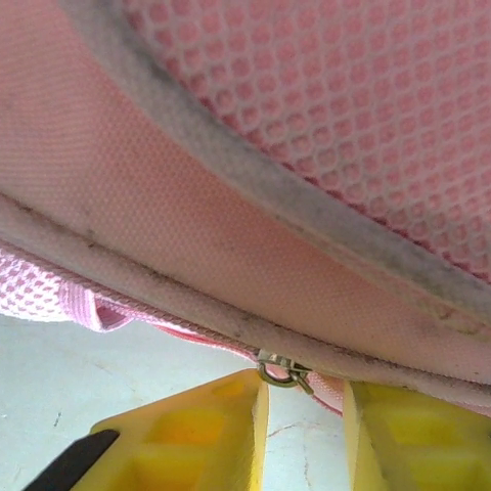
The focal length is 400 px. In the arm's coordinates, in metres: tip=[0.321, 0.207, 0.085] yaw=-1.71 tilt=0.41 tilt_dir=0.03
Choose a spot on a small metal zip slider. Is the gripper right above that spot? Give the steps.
Small metal zip slider: pixel (298, 372)
Spot straight below the gripper: (307, 389)
Gap right in the image ≈ -0.001 m
Gap up in the image ≈ 0.007 m
Image right, in the arm's axes = (cos(yaw), sin(yaw)) = (cos(-1.71), sin(-1.71)) = (-0.139, -0.990)
Image up, in the arm's axes = (-sin(yaw), cos(yaw)) = (0.990, -0.139)
Move = gap right · image right + gap up · image up = -0.001 · (-0.139, -0.990) + 0.007 · (0.990, -0.139) = (0.007, 0.000) m
Goal = tip + move = (0.321, 0.207) + (0.007, 0.000) = (0.328, 0.207) m
Distance to move = √(0.007² + 0.000²) = 0.007 m
Lined up (within 0.02 m)? 0.007 < 0.02, so yes
